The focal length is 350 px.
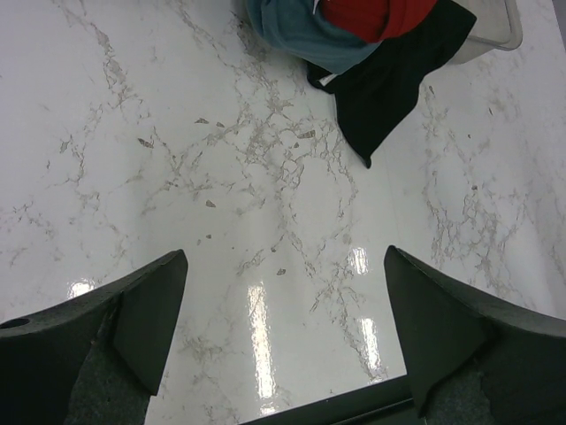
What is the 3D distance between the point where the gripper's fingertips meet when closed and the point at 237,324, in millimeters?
224

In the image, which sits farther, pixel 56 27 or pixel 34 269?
pixel 56 27

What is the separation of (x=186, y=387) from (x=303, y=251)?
178 millimetres

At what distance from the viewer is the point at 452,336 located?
0.089 metres

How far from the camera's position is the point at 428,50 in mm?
375

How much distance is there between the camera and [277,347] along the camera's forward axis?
1.177 ft

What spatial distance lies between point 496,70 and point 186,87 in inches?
21.21

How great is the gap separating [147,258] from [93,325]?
10.41 inches

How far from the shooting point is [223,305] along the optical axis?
1.134 feet

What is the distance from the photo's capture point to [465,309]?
83 millimetres

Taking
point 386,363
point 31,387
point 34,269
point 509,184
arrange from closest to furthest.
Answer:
point 31,387
point 34,269
point 386,363
point 509,184

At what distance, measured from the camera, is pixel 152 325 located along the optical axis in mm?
112

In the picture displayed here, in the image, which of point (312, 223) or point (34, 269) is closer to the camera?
point (34, 269)

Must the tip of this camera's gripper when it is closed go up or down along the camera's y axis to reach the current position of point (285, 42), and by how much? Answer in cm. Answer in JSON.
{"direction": "up", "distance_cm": 18.2}

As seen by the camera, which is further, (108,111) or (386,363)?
(386,363)

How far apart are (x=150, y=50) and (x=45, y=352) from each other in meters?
0.376

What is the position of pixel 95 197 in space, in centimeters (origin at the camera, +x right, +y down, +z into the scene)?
(-17.9, -1.6, 31.9)

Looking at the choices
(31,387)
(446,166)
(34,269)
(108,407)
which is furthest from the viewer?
(446,166)

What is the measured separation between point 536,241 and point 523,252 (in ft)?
0.137

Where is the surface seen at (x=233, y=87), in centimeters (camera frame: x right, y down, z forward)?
(-6.2, -14.5, 39.6)

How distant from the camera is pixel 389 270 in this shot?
0.472ft

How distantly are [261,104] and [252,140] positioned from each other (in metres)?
0.047

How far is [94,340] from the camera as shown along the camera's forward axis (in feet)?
0.258

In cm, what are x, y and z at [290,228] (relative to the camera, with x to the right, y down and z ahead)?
(0.3, 1.6, 39.0)

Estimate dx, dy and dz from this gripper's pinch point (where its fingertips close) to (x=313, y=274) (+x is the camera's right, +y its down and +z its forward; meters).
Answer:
(0.031, 0.049, 0.241)

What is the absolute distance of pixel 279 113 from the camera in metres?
0.412

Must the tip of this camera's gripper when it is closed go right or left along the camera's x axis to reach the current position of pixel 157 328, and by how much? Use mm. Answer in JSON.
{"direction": "left", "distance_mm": 42}
